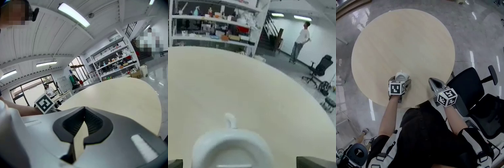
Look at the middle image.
Looking at this photo, is pixel 293,37 farther from the camera than pixel 220,61? Answer: Yes
How far apart, point to point, are pixel 293,37 and pixel 220,61? No need to be exact. Answer: 19 feet
Give the depth of pixel 250,97 relative to the camera. No need to be exact. Answer: 1 foot
What's the depth to pixel 288,54? No need to be exact. Answer: 18 feet
How far away does pixel 242,23 sit from the point where this was shot? No need to be exact. Answer: 7 feet
Checking: how far is pixel 325,49 from pixel 242,23? No need to be exact. Answer: 13 feet
Please estimate how far pixel 255,47 lies from pixel 250,97. No need to be exact. Answer: 8 feet
